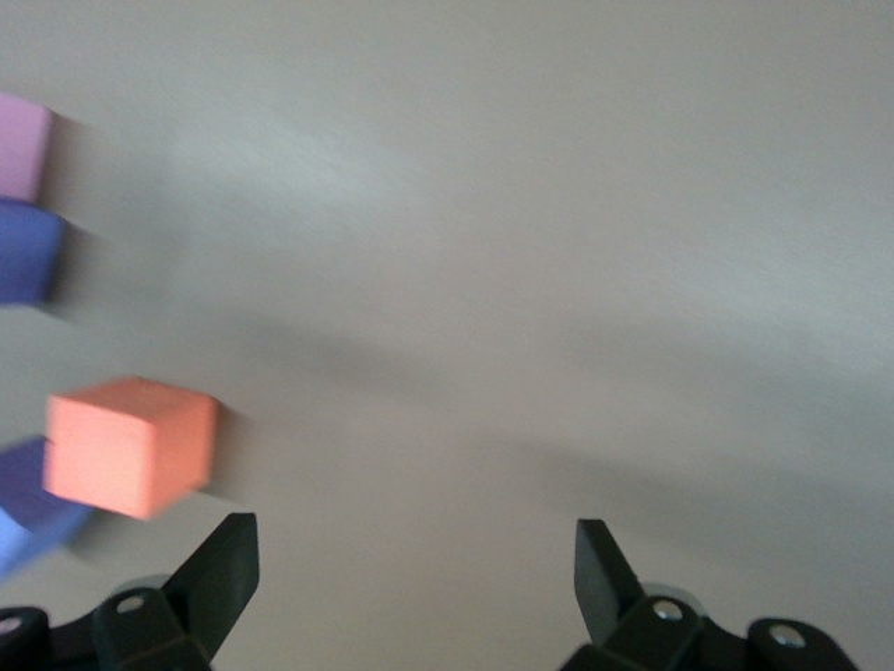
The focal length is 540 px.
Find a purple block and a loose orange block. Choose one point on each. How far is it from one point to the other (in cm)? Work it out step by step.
Purple block: at (28, 252), depth ≈ 34.0 cm
Loose orange block: at (132, 449), depth ≈ 30.1 cm
Offset across the image ≈ 14.7 cm
Depth offset = 34.0 - 30.1 = 3.9 cm
Total distance = √(offset across the image² + depth offset²) = √(14.7² + 3.9²) = 15.2 cm
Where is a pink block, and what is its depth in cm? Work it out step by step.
Pixel: (23, 147)
Opposite edges: (26, 101), (26, 200)
Apparent size = 200 - 101 = 99 px
True size ≈ 6.1 cm
Distance from the camera = focal length × true size / apparent size = 540 × 6.1 / 99 = 33.3 cm
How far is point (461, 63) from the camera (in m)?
0.30
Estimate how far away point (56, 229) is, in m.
0.35
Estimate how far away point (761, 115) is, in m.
0.29
